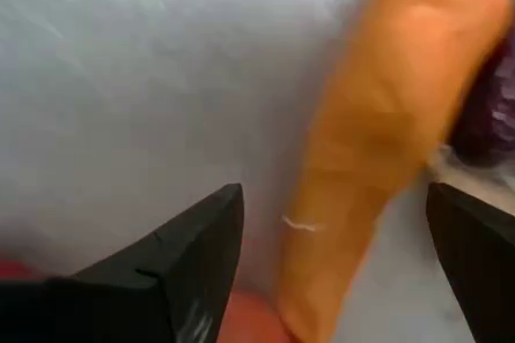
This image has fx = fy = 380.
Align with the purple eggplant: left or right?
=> Right.
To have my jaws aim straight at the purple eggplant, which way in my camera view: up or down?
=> Up.
